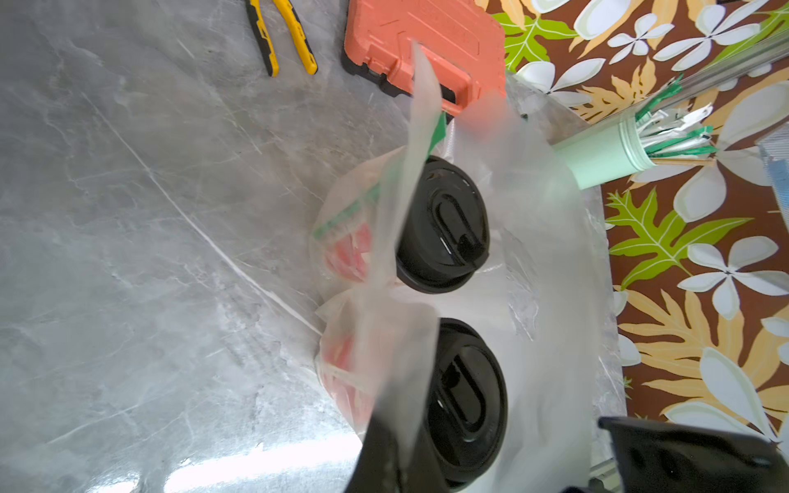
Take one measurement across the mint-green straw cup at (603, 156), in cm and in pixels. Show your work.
True size ≈ 10.0 cm
Opposite edges: (591, 126), (613, 179)
Size in pixels = sqrt((613 - 591)^2 + (179 - 126)^2) = 57 px
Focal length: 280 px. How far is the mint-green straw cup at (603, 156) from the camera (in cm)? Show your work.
Distance from the camera = focal length * true size / size in pixels = 280 * 10.0 / 57 = 49.1 cm
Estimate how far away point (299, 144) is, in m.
0.32
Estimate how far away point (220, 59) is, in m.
0.29
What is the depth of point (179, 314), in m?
0.24
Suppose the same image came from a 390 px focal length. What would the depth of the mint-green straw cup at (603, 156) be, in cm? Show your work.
Distance from the camera = focal length * true size / size in pixels = 390 * 10.0 / 57 = 68.4 cm
